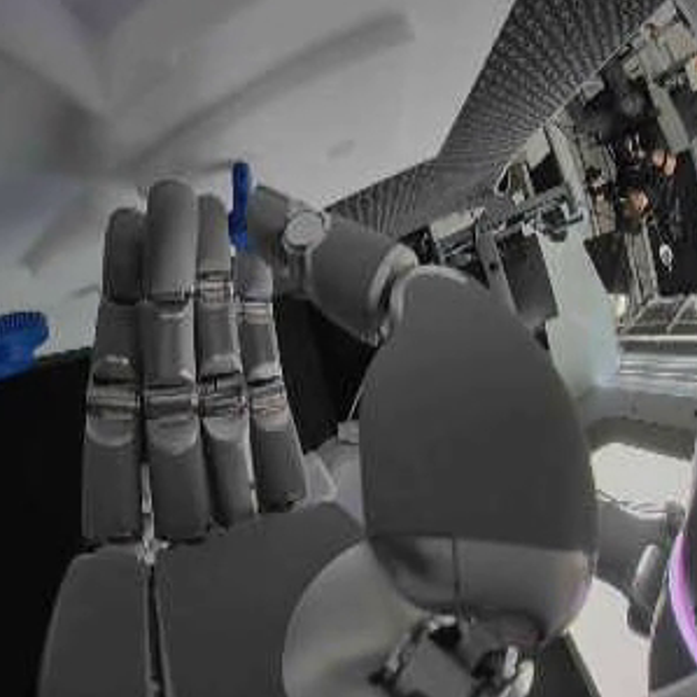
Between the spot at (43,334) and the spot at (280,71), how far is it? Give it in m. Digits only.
0.201

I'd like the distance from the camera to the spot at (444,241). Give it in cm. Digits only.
120.1

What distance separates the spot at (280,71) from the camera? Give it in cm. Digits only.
8.7

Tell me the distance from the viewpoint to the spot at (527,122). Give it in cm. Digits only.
24.6

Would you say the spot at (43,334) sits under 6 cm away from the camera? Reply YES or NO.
NO

